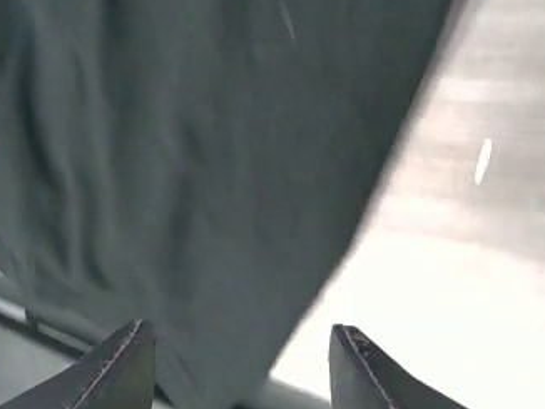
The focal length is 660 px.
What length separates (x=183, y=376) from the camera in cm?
28.0

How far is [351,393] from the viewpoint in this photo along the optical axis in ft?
0.38

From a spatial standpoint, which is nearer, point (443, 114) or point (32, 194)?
point (443, 114)

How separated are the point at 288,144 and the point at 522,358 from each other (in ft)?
0.30

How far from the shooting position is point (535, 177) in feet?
0.54

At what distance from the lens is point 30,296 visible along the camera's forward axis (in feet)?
0.92

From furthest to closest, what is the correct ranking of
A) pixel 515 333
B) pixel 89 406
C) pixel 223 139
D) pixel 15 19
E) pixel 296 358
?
pixel 15 19 > pixel 296 358 > pixel 223 139 > pixel 515 333 > pixel 89 406

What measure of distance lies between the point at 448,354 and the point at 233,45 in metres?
0.11

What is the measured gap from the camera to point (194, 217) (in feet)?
0.76

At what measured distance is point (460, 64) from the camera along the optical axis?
0.554 feet

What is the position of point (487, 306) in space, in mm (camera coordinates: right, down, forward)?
(60, 29, 183)

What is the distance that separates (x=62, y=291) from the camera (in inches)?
10.82

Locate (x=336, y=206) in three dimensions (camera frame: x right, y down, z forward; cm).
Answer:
(2.0, 0.1, 20.3)

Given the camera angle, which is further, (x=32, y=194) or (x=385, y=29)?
(x=32, y=194)

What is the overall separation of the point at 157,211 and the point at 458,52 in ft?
0.39

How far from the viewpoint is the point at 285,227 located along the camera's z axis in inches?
8.49

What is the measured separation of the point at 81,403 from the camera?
89 millimetres

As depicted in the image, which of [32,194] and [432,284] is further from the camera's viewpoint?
[32,194]

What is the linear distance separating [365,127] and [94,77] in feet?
0.32

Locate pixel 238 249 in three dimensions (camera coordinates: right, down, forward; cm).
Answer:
(-1.2, 1.6, 22.9)

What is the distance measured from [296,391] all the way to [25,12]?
0.18m

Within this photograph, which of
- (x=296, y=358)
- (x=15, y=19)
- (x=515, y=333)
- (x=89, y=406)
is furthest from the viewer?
(x=15, y=19)

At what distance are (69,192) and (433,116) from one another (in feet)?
0.47
